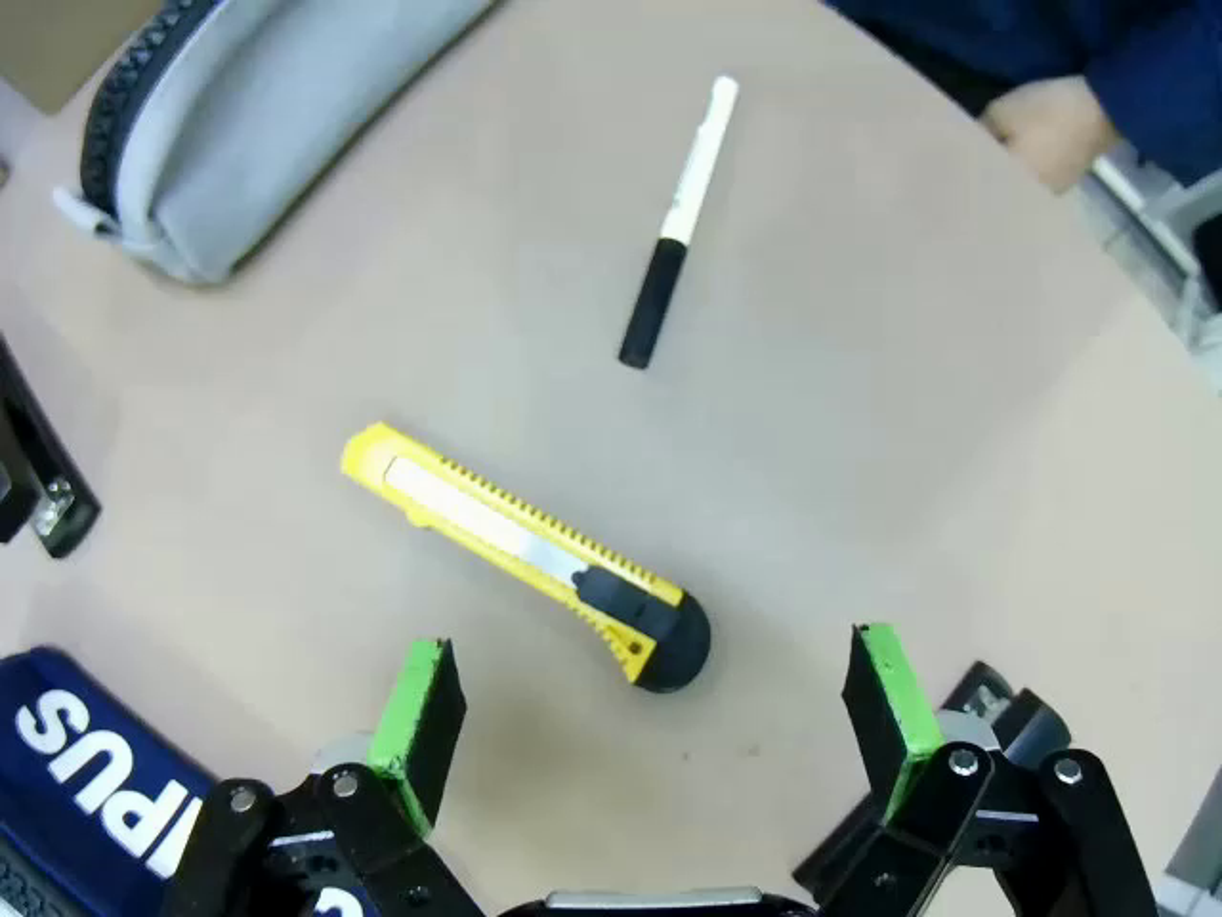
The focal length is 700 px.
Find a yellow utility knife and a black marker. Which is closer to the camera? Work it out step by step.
Yellow utility knife: pixel (652, 625), depth ≈ 23.5 cm
Black marker: pixel (701, 161), depth ≈ 26.2 cm
Depths: 23.5 < 26.2
Closer: yellow utility knife
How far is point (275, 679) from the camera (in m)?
0.229
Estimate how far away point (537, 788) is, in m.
0.236
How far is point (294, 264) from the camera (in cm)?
24.5
